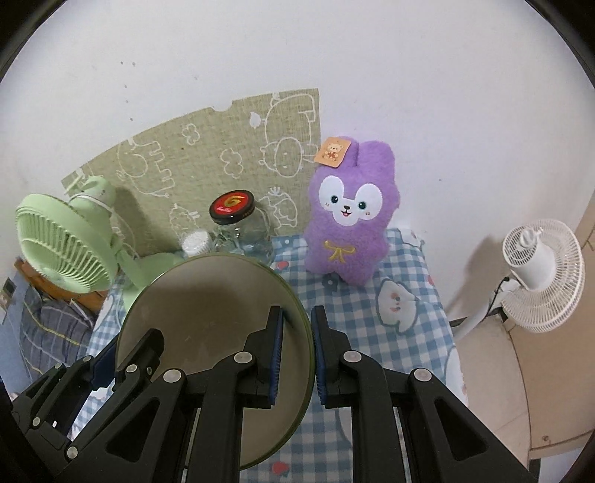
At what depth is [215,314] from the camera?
0.15 meters

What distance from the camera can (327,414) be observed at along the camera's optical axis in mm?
239

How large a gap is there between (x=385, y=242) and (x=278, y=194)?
19.7 centimetres

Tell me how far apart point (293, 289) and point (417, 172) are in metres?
0.30

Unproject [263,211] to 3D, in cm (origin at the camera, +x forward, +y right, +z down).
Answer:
(41.5, -5.9, -8.0)

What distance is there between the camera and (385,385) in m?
0.06

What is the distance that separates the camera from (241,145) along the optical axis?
1.052ft

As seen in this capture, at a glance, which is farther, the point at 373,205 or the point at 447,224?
the point at 447,224

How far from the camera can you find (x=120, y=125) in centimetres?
25.8

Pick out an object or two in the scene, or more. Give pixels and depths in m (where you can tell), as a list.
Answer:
- white fan [539,275]
- purple plush toy [350,227]: 0.308 m

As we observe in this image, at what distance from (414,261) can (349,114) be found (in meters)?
0.27

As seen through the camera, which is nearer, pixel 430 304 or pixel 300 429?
pixel 300 429

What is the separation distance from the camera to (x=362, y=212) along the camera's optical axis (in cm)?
29.9

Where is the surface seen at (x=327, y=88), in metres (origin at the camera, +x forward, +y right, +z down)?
(0.257, 0.045, -0.234)

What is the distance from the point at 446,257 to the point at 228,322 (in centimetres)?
58.4

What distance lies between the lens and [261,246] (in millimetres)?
369

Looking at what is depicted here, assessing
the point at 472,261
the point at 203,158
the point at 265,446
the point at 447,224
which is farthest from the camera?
the point at 472,261

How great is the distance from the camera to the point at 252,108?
0.911 feet
